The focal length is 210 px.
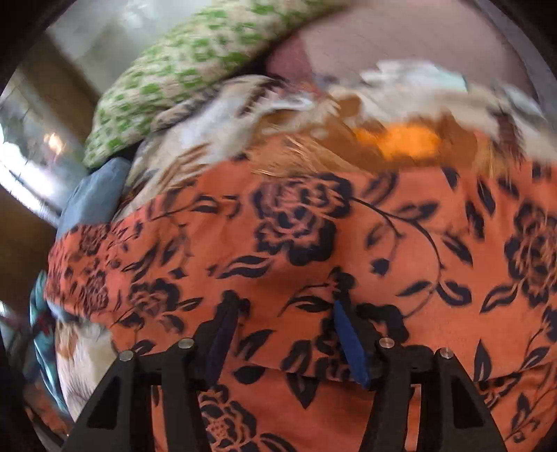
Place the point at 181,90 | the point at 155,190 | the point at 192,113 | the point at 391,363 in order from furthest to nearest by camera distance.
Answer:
the point at 192,113, the point at 181,90, the point at 155,190, the point at 391,363

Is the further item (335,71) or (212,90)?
(212,90)

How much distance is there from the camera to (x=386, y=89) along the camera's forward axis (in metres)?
0.20

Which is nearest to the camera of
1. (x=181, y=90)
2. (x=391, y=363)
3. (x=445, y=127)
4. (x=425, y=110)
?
(x=391, y=363)

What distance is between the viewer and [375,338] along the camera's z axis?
0.253ft

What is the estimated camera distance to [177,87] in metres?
0.29

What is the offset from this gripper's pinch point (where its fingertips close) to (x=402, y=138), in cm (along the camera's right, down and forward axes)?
(10.5, -13.0, 2.0)

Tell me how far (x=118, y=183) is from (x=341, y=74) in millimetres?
437

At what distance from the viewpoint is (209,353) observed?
0.07 meters

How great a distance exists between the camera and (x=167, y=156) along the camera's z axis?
29.9 cm

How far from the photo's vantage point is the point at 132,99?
0.913 feet

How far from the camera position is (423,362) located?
0.06m

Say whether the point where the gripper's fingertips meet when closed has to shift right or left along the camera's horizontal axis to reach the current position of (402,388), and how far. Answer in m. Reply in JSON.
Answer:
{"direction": "right", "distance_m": 0.037}

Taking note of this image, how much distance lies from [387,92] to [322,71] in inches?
5.72

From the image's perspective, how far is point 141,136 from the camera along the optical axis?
35.1 cm

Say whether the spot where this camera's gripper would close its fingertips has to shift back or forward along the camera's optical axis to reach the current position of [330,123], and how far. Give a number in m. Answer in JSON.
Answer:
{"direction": "forward", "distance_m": 0.055}

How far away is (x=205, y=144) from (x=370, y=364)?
30.7cm

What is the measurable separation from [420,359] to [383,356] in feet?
0.06

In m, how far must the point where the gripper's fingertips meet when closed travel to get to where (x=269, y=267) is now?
0.03

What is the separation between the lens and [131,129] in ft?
1.07

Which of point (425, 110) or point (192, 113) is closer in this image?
point (425, 110)

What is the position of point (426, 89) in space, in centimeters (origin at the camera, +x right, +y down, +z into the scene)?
(19.3, -21.0, 17.9)

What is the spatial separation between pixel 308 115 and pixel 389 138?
0.11 meters

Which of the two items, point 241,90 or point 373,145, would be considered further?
point 241,90

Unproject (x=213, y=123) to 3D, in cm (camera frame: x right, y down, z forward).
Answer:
(-11.1, -19.5, 29.0)

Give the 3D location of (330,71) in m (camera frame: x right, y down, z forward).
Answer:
(0.083, -0.302, 0.273)

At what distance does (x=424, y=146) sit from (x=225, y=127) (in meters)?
0.26
